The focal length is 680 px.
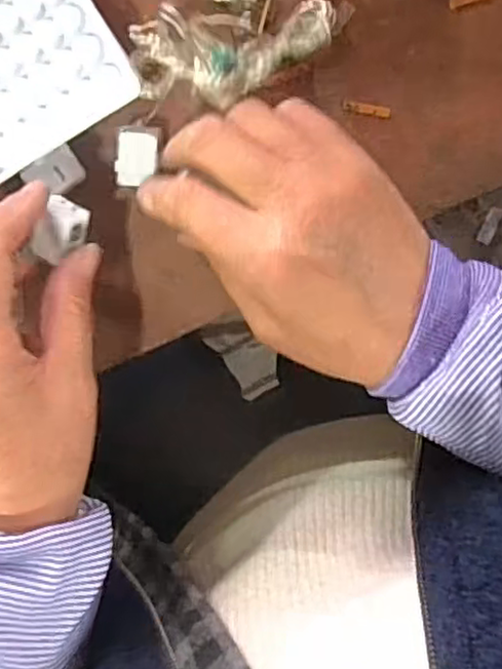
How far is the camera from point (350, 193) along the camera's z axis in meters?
0.262

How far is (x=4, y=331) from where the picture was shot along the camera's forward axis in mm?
244

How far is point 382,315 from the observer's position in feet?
0.879

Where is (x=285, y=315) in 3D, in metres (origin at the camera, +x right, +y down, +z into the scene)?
(0.013, -0.008, 0.266)

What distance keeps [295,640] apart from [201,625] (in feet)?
0.124

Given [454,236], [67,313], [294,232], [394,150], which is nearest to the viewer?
[294,232]

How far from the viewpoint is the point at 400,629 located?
275 mm

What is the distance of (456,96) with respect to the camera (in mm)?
330

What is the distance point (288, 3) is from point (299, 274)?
0.154 m

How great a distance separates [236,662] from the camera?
0.262 meters

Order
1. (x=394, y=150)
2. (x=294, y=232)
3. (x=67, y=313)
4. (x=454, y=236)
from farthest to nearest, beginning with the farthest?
(x=454, y=236)
(x=394, y=150)
(x=67, y=313)
(x=294, y=232)

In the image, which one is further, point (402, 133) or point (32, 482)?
point (402, 133)

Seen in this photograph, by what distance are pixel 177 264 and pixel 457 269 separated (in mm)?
130

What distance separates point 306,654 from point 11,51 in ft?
0.931

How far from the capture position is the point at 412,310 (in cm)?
27.1

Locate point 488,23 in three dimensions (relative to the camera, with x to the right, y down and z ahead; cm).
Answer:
(11.3, -14.9, 32.9)

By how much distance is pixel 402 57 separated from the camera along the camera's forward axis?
0.328 meters

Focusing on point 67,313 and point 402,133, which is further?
point 402,133

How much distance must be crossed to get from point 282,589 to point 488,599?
95mm

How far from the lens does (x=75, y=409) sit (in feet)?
0.881

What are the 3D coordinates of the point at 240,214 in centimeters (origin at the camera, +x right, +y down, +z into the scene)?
(-0.4, -4.6, 25.9)

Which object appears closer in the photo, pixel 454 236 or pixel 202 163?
pixel 202 163

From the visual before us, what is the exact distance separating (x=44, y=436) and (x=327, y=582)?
0.141 metres
